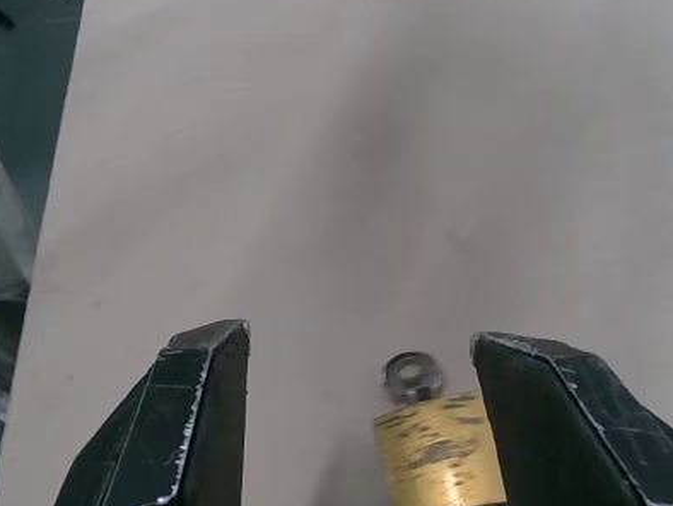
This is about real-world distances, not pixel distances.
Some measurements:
[request] How far apart, point to point, are the point at (98, 240) and the point at (383, 58)?
[reply] roughly 10.5 cm
[request] Please tell me the depth of the point at (269, 288) as seen from the camera.
[reply] roughly 16.9 cm
[request] whats closer to the camera the point at (383, 58) or the point at (16, 464)
[reply] the point at (16, 464)
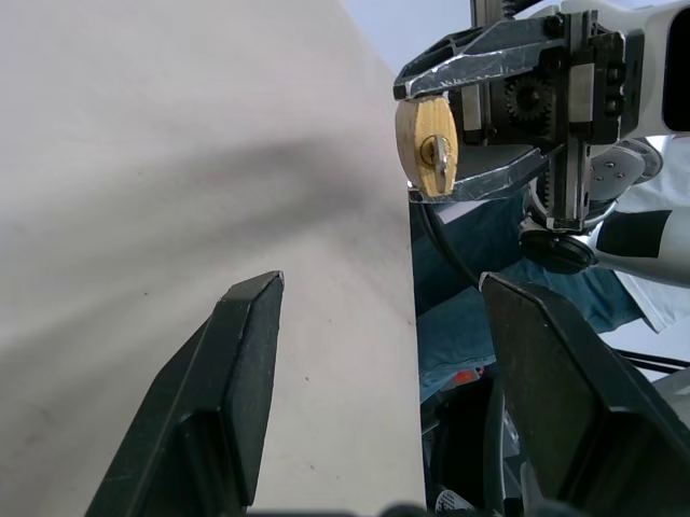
[request] How far apart, point to point, are the point at (613, 89) and the point at (15, 392)?
[reply] roughly 20.8 cm
[request] Please tell me the depth of the point at (161, 197) as seen from the camera.
[reply] roughly 19.3 cm
[request] whats closer to the camera the point at (613, 89) or the point at (150, 218)
[reply] the point at (613, 89)
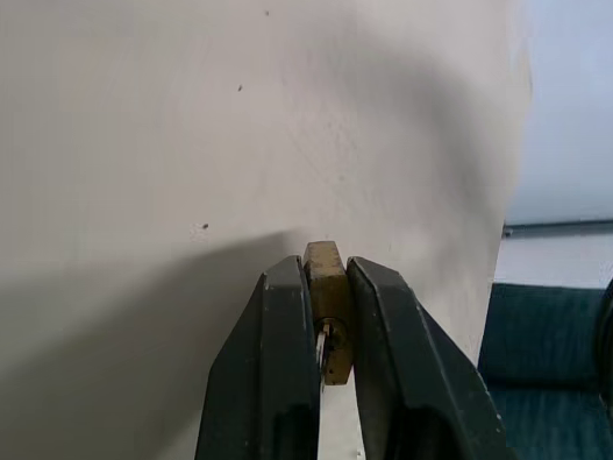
[request] How far apart, point to point, are the point at (223, 221) and the point at (347, 368)?
[reply] roughly 3.9 cm
[request] Please tell me the depth of the point at (183, 20) as seen from the camera.
[reply] roughly 8.9 cm
[request] whats closer to the camera the point at (347, 368) or the point at (55, 143)
[reply] the point at (55, 143)
